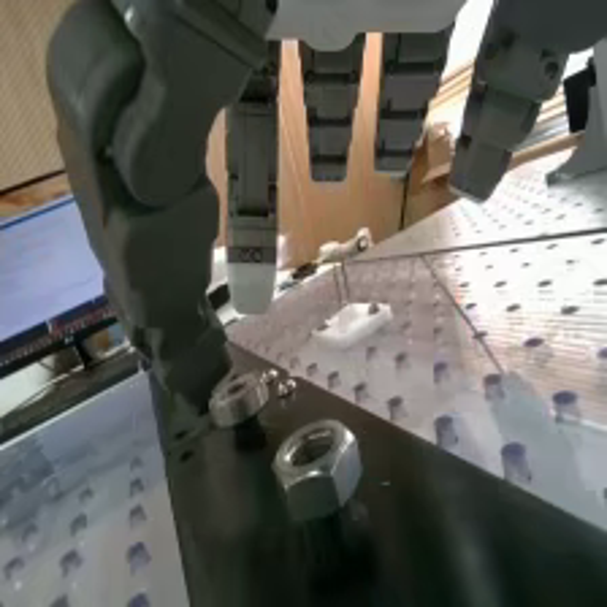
Before I do anything, I need to know how wide the hex nut at column 318, row 470 is. (in cm)
Around 1.8 centimeters.
Estimate depth: the hex nut at column 318, row 470. (in cm)
Around 7.9 centimeters.
